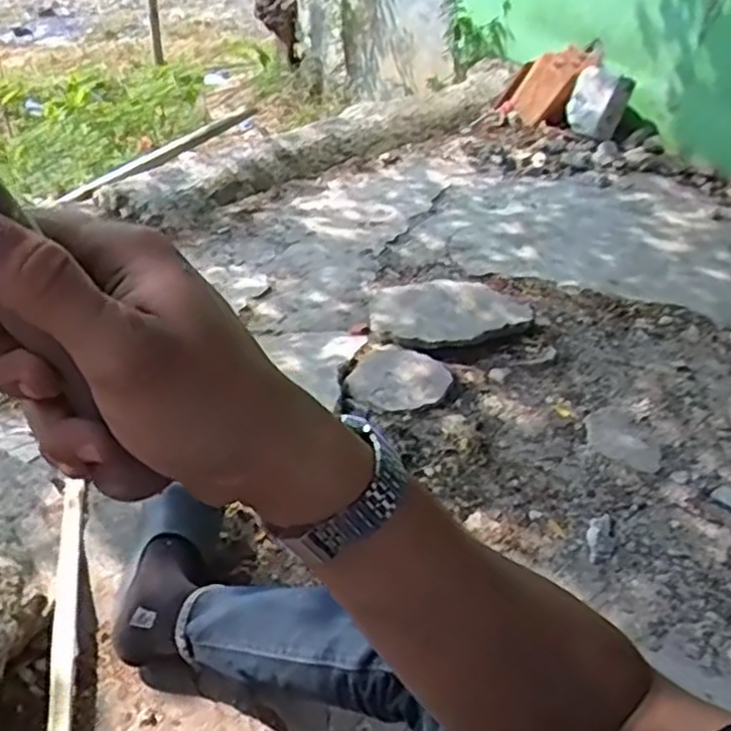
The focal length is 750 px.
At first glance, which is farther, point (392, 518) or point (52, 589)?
point (52, 589)

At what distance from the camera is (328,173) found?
245.5cm

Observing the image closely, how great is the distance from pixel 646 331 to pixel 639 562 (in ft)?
2.373

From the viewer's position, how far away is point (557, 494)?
1.328 meters

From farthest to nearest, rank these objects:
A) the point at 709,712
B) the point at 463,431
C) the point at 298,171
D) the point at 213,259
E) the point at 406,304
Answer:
the point at 298,171 → the point at 213,259 → the point at 406,304 → the point at 463,431 → the point at 709,712

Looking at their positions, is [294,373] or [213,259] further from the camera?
[213,259]

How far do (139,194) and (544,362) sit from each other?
3.893 ft

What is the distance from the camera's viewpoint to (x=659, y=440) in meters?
1.467

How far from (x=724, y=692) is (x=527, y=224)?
1.452m

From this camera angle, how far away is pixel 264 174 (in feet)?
7.534

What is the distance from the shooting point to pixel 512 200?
2516 mm

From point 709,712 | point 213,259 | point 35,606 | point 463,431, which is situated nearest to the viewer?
point 709,712

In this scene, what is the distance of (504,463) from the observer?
4.524ft

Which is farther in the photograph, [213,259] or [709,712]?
[213,259]

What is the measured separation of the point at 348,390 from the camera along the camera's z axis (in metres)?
1.482

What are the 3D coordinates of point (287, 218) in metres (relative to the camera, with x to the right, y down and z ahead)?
(-0.224, -0.420, 2.156)

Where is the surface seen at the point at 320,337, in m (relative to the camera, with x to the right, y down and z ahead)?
(-0.099, -0.062, 1.666)

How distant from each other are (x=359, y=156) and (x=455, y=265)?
30.27 inches

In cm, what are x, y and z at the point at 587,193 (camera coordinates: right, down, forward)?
(75.8, -58.6, 256.6)

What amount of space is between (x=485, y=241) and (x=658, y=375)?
66.0 cm

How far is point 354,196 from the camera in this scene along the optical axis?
2353 mm

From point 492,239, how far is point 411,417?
2.818 ft

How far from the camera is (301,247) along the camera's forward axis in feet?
6.627
